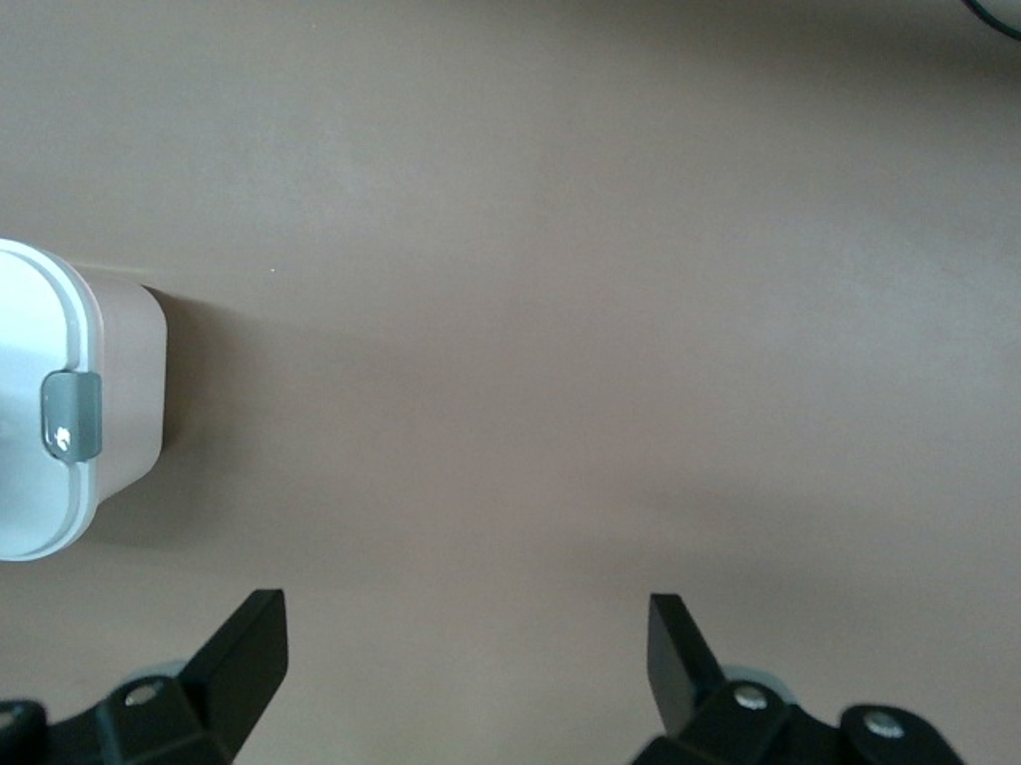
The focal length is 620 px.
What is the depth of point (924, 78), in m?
0.546
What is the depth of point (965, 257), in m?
0.566
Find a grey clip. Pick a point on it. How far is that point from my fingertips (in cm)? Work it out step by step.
Where the fingertips would meet: at (473, 609), depth ≈ 16.4 cm
Grey clip: at (69, 418), depth ≈ 44.3 cm
Ahead = object depth - fingertip depth = 44.3 - 16.4 = 27.9 cm
Right of the fingertips ≈ -31.2 cm
Down from the fingertips ≈ -3.6 cm
Distance = sqrt(ahead^2 + right^2 + down^2) = sqrt(27.9^2 + (-31.2)^2 + (-3.6)^2) = 42.0 cm
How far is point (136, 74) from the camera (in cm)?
55.9
